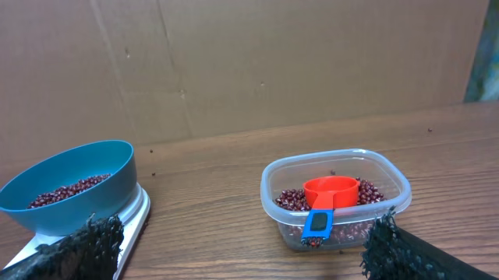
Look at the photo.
the bowl @ (354, 162) width across: 0.151 m.
